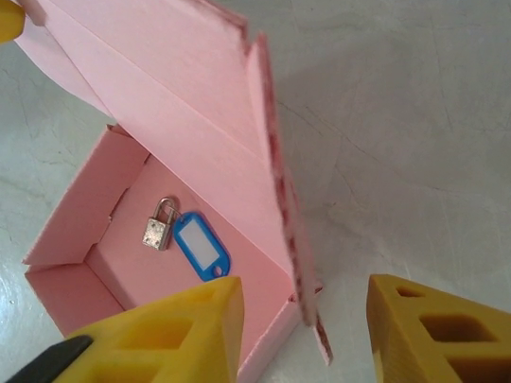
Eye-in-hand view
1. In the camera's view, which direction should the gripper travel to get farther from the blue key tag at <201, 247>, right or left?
right
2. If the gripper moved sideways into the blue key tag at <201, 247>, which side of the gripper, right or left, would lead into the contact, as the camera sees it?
left
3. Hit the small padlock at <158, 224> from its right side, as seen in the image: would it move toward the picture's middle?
no
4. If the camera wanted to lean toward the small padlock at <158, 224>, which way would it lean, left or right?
left
